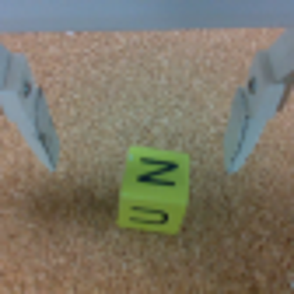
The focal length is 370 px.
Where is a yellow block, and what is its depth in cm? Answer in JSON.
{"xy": [152, 190], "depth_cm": 18.7}
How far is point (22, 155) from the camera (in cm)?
23.3
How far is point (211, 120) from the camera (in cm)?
26.8
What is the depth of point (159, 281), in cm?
19.2
